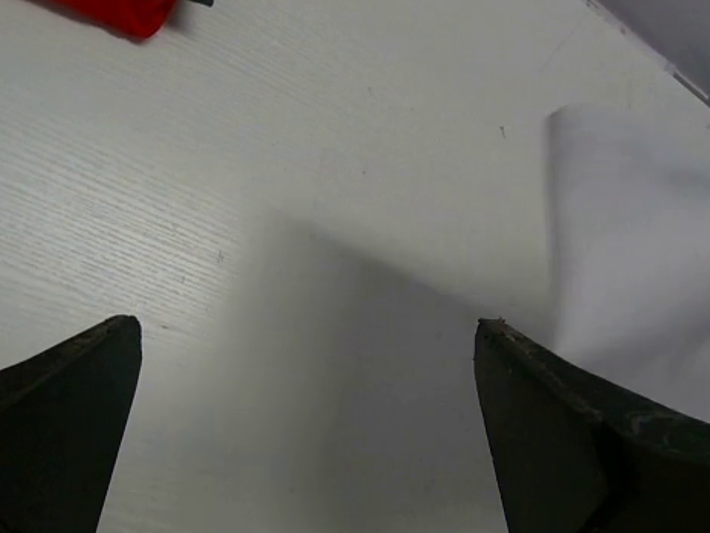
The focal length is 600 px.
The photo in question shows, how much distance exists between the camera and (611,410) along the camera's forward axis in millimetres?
89

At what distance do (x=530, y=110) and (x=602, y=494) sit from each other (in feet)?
1.544

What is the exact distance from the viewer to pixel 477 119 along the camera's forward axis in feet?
1.559

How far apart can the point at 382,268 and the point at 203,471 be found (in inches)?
6.84

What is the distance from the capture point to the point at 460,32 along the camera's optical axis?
477 millimetres

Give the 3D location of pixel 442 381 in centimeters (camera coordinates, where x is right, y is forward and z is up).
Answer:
(6.1, 42.9, -8.1)

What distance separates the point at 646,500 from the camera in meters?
0.071

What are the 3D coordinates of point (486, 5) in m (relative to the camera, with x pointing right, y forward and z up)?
(0.108, 0.496, 0.215)

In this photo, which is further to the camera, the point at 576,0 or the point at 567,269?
the point at 576,0

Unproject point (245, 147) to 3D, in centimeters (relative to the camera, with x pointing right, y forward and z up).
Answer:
(-6.9, 37.1, 7.4)

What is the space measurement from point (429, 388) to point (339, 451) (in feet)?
0.266

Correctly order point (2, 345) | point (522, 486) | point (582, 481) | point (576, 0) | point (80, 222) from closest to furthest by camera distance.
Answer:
point (582, 481) < point (522, 486) < point (2, 345) < point (80, 222) < point (576, 0)

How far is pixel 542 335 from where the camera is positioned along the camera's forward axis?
487mm

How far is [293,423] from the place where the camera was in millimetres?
367

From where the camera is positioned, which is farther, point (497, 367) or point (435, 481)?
point (435, 481)

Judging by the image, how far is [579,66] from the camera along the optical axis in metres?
0.549

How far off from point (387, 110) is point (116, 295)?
227 mm

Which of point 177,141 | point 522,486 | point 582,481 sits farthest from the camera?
point 177,141

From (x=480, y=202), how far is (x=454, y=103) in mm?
79

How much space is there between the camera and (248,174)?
370 millimetres

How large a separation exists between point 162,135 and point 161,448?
178 mm

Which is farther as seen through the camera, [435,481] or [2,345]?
[435,481]

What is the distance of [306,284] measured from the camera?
1.255 feet
